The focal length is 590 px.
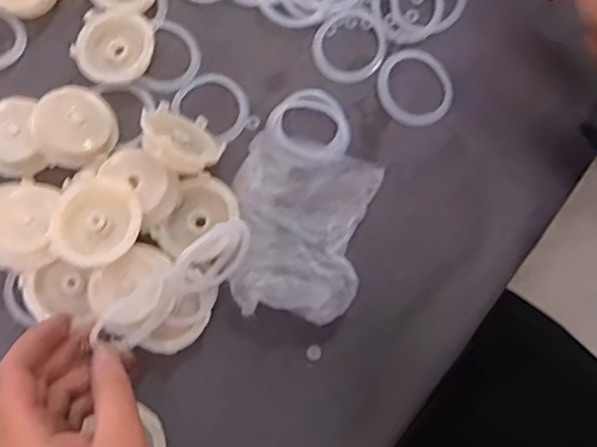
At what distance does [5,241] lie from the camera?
0.342m

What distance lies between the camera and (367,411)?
362mm

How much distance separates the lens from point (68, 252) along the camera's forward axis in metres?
0.330

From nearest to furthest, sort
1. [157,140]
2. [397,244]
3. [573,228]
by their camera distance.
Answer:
[157,140]
[397,244]
[573,228]

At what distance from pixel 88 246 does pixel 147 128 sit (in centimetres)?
8.0

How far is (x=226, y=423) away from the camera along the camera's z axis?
0.355 metres

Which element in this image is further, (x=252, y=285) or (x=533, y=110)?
(x=533, y=110)

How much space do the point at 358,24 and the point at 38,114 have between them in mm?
232

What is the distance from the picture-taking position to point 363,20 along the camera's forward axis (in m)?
0.434

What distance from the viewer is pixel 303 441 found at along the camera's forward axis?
0.357 meters

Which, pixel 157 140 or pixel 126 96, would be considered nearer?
pixel 157 140

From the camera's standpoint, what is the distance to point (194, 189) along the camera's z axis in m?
0.373

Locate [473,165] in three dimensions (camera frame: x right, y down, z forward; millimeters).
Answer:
(119, -40, 411)

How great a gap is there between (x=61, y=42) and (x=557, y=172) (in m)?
0.351

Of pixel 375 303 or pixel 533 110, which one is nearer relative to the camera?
pixel 375 303

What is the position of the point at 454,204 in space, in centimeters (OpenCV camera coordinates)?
(10.4, -1.3, 40.3)

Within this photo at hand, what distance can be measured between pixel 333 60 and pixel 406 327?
195 mm

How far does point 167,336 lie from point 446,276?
0.594ft

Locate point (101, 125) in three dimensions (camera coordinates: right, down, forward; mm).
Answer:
(-127, -63, 373)

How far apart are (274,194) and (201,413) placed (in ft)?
0.474

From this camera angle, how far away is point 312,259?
0.366 metres

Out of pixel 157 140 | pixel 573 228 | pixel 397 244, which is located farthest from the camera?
pixel 573 228

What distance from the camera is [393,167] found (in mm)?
405
